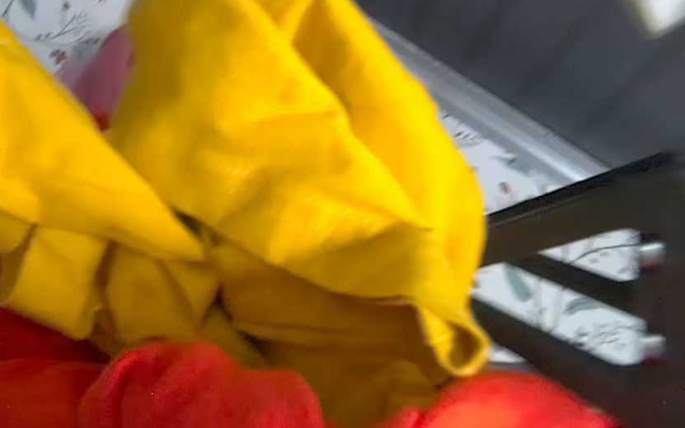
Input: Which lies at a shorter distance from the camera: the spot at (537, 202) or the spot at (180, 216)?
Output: the spot at (180, 216)
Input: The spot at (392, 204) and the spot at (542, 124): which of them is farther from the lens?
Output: the spot at (542, 124)
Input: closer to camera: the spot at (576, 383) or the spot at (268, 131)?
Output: the spot at (268, 131)
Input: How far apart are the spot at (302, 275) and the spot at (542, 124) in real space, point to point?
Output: around 18.8 in
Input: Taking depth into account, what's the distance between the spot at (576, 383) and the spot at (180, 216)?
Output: around 4.6 in
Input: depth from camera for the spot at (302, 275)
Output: around 5.9 in
